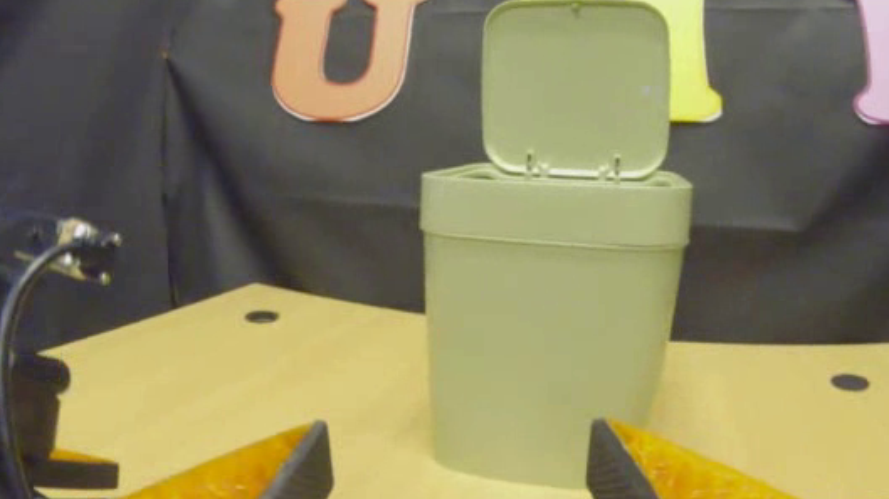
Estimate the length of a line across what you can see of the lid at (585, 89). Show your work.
Physical size ≈ 18.9 cm
Opposite edges: (483, 89), (668, 89)
Size in the image = 668 − 483 = 185 px
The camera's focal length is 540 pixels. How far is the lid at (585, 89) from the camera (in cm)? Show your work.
Depth = focal length × physical size / size in the image = 540 × 18.9 / 185 = 55.2 cm
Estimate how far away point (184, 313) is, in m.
0.849
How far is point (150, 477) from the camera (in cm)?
36.6
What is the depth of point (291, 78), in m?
0.971
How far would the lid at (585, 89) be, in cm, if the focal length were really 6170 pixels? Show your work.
Depth = focal length × physical size / size in the image = 6170 × 18.9 / 185 = 630.3 cm
